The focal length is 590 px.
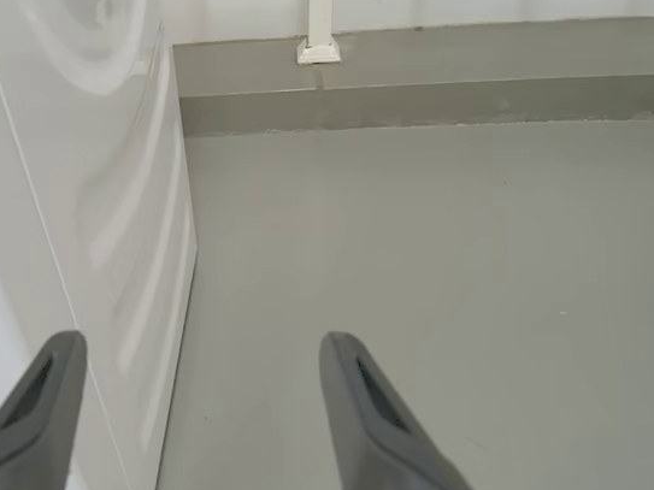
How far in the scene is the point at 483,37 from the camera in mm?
1183

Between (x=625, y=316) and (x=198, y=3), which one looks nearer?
(x=625, y=316)

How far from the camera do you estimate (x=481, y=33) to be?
120.1 centimetres

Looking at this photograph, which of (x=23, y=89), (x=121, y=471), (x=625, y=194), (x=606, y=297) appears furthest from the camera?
(x=625, y=194)

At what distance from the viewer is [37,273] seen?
0.801 feet

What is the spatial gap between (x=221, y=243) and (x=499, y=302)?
342 mm

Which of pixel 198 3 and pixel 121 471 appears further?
pixel 198 3

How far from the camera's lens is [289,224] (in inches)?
32.49

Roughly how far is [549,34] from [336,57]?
386 millimetres

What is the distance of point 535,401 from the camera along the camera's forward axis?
59.9 centimetres

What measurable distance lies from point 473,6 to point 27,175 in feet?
3.75

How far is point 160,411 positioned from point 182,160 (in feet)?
0.98

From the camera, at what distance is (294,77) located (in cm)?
105.1

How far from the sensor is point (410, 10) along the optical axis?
48.21 inches

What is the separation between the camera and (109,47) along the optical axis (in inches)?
14.57

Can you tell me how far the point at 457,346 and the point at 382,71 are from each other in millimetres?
577

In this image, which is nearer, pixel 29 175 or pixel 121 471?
pixel 29 175

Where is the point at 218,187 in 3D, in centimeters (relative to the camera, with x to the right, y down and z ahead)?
(-16.5, -8.9, 89.9)

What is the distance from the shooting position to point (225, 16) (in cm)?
116.1

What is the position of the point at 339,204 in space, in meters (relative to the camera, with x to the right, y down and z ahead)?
(0.013, -0.057, 0.875)

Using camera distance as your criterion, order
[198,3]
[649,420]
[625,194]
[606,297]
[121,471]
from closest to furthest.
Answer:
[121,471], [649,420], [606,297], [625,194], [198,3]

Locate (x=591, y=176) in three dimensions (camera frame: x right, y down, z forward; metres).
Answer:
(0.357, -0.091, 0.934)

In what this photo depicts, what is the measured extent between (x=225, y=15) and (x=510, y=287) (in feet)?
2.50
